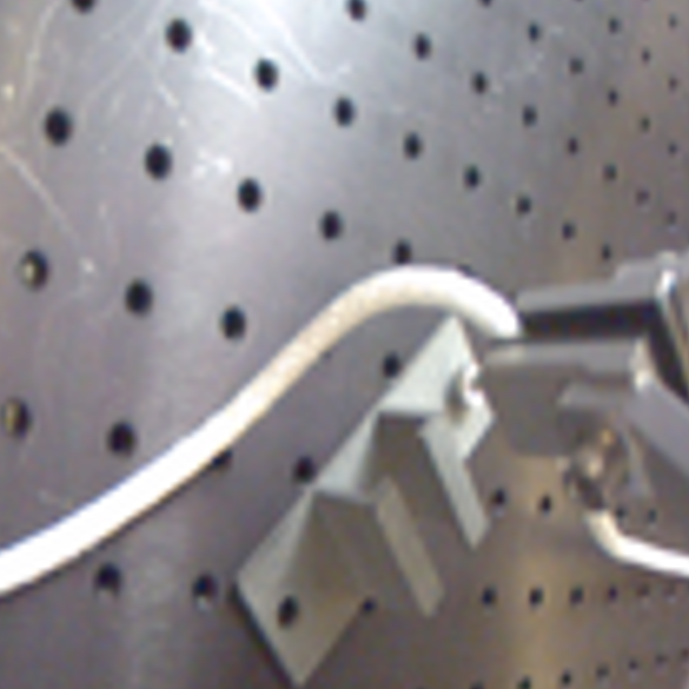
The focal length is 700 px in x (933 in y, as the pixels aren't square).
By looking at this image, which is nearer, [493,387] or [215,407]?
[493,387]

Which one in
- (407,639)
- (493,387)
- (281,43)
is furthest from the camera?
(407,639)

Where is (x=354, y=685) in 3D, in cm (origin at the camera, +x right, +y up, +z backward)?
(0.3, -7.2, -18.7)

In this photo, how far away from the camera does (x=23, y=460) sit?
13.8 centimetres

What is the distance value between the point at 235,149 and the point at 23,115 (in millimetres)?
52

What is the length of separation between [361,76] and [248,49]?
35 mm

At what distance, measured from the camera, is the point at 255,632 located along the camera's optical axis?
169mm

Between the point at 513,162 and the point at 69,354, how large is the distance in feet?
0.487

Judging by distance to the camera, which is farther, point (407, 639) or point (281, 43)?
point (407, 639)

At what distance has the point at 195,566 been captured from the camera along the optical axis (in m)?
0.160

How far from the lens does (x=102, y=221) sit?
0.488 feet

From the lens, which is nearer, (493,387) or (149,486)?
(493,387)

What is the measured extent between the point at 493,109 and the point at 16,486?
6.49 inches

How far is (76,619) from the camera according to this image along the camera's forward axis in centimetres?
14.4

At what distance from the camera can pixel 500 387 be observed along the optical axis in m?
0.128

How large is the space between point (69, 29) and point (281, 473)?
96 mm

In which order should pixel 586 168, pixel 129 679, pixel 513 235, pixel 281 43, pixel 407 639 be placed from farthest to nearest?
1. pixel 586 168
2. pixel 513 235
3. pixel 407 639
4. pixel 281 43
5. pixel 129 679

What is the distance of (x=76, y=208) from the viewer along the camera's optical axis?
14.5 cm

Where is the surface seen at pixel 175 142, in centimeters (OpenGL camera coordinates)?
(-4.0, 3.6, -15.9)

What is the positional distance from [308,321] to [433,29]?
0.082 m

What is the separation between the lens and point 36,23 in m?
0.139

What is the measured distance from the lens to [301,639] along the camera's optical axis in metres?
0.173

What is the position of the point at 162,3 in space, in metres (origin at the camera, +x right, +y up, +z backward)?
(-0.044, 0.062, -0.156)
